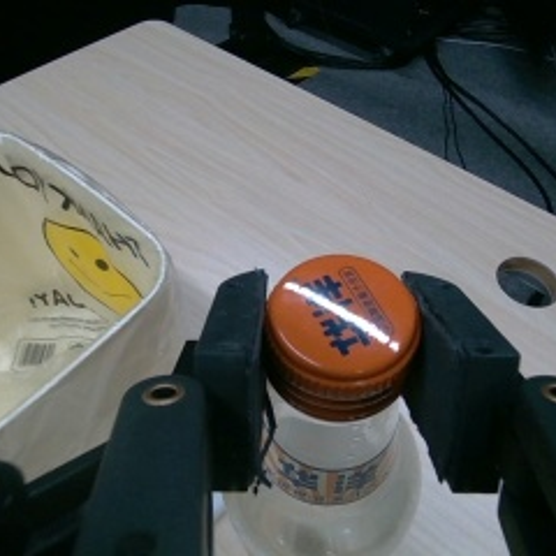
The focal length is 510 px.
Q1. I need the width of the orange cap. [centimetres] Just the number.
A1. 2.5

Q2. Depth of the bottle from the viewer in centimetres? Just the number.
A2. 8.7

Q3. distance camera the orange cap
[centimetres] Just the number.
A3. 8.7

